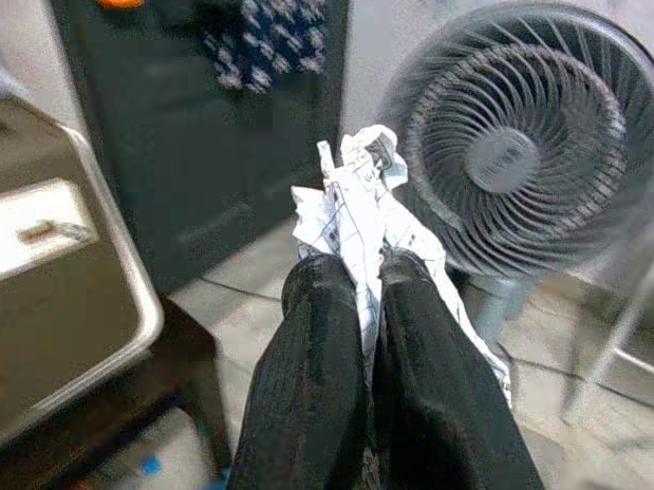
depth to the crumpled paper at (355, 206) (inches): 3.5
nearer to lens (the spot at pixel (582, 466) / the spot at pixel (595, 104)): spot at pixel (595, 104)
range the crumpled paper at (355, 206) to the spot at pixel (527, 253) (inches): 16.1
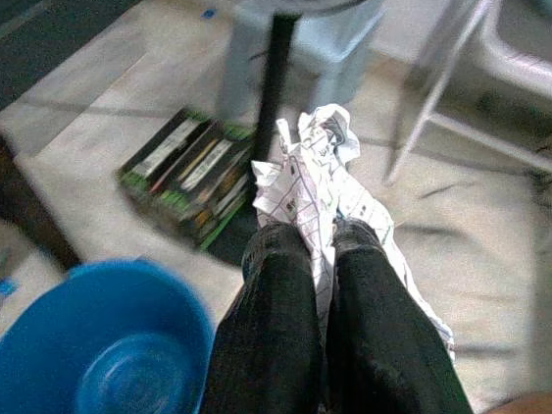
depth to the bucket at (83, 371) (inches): 25.9
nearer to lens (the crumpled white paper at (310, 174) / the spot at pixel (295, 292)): spot at pixel (295, 292)
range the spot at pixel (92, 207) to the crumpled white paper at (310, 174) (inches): 34.0
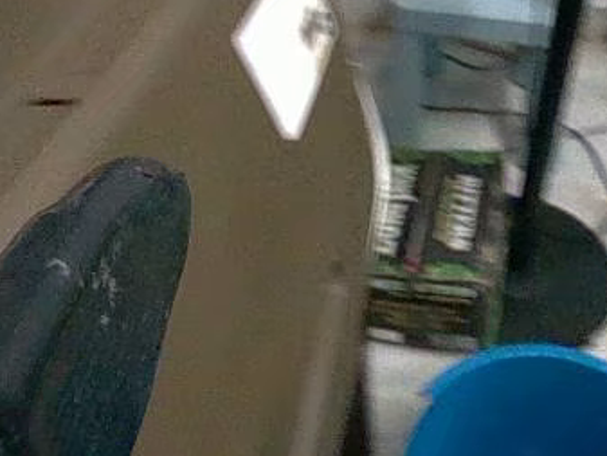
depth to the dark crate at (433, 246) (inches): 35.2
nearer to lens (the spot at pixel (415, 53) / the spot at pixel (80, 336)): spot at pixel (80, 336)
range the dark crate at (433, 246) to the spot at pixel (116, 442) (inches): 32.8
